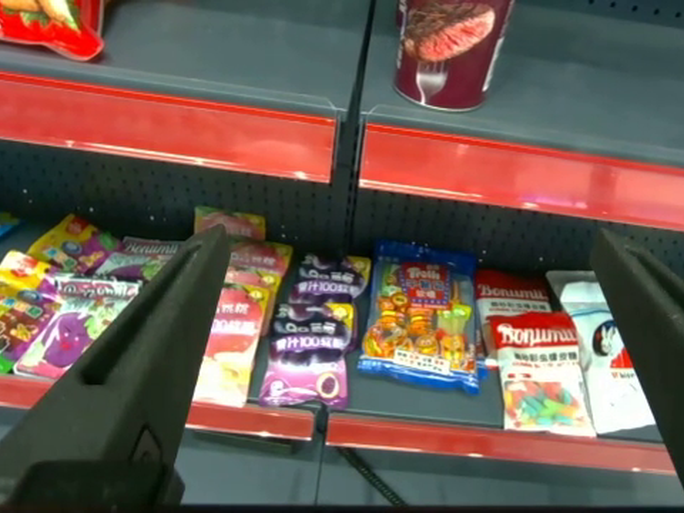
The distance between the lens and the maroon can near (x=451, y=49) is 27.9 centimeters.
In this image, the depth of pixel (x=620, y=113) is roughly 32.8 centimeters.
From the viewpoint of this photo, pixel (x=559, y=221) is 70.9 centimeters away.
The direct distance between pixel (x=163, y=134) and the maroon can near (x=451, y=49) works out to 18.6 centimeters.
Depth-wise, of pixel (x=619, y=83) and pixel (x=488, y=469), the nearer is pixel (x=619, y=83).
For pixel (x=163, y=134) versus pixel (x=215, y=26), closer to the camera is pixel (x=163, y=134).
